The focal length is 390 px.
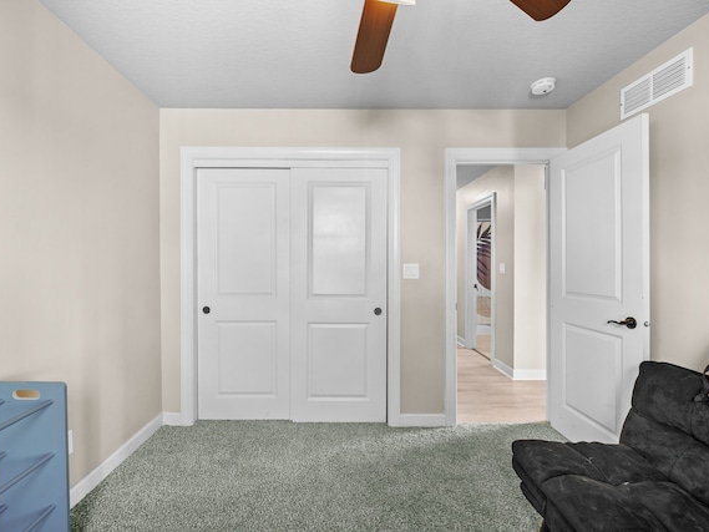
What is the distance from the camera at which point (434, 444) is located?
2.63 meters

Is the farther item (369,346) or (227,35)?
(369,346)

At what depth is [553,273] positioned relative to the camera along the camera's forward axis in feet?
9.42

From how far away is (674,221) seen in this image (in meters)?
2.05

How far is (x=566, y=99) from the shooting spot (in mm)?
2784

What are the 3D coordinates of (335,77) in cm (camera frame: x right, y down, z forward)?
(-12, -119, 243)

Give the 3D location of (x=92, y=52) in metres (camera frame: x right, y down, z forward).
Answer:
(-1.46, -1.18, 2.11)

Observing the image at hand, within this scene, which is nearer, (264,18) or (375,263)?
(264,18)

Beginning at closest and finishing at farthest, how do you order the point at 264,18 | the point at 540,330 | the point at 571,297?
1. the point at 264,18
2. the point at 571,297
3. the point at 540,330

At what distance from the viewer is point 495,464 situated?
2374 mm

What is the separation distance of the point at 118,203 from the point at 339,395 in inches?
80.9

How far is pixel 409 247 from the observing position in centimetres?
297

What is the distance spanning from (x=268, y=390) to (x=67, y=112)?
222 cm

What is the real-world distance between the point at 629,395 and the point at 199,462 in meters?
2.54

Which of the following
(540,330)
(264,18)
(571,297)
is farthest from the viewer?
(540,330)

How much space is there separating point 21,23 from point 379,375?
2.87 m

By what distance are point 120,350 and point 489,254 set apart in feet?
17.4

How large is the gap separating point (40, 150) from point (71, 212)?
334 millimetres

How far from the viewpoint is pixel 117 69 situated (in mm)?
2319

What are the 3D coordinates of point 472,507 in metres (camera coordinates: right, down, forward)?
(0.60, 1.22, 1.96)

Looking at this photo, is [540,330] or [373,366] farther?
[540,330]

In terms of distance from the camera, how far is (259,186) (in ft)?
9.84

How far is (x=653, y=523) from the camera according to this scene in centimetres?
121
